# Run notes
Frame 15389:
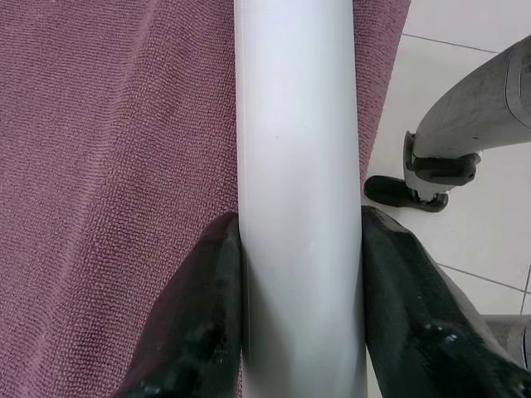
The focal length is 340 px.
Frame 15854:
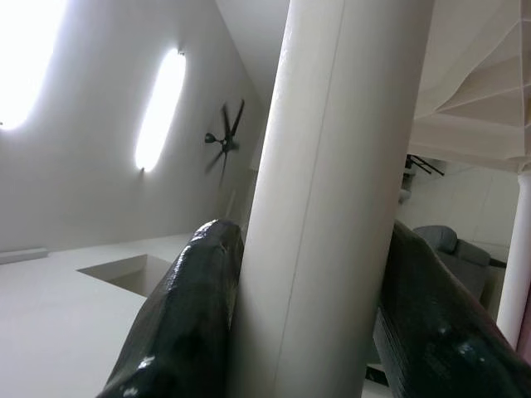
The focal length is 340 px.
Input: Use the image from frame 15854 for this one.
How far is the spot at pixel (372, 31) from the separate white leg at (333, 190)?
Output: 3.2cm
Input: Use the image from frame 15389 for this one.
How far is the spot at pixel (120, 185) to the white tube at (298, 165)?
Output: 6.0cm
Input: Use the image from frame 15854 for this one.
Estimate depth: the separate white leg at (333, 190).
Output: 6.5cm
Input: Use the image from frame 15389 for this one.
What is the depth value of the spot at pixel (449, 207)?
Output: 71.3cm
